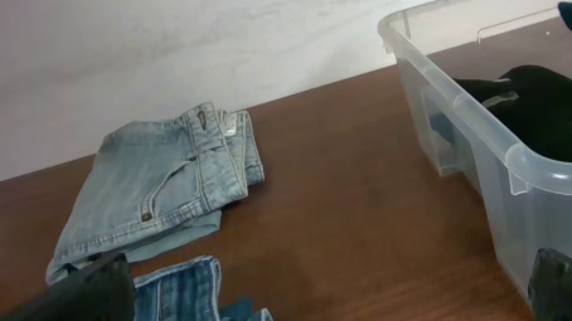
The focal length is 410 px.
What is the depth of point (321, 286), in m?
0.31
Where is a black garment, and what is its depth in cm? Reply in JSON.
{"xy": [548, 108], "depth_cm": 30.3}
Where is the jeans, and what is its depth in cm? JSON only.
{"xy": [178, 166], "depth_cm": 47.0}
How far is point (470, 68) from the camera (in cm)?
41.6
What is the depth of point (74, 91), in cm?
59.1
